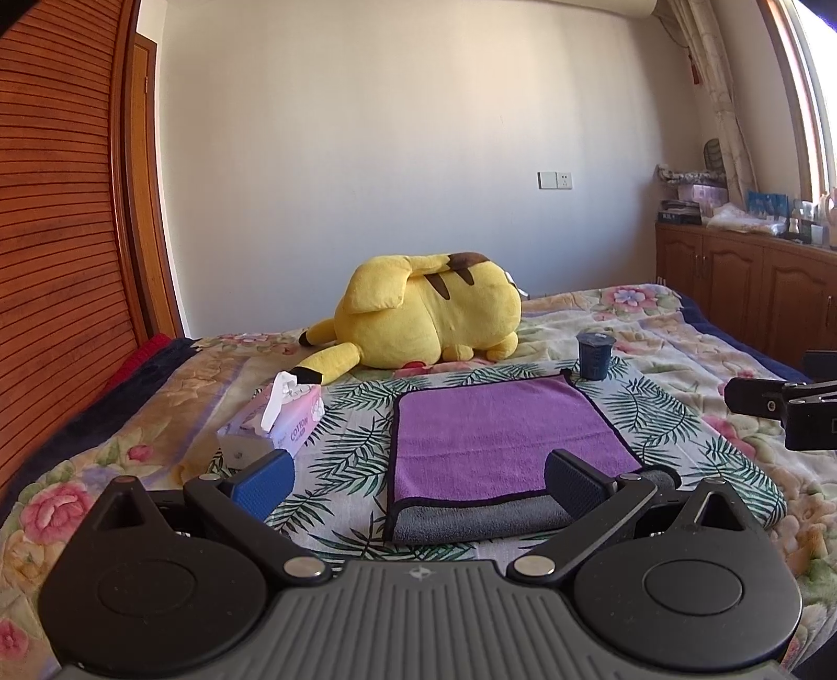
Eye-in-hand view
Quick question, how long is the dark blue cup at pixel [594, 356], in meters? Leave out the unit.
0.080
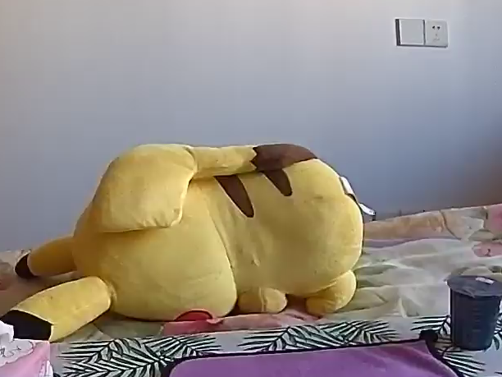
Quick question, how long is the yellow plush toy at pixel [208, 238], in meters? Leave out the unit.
0.382
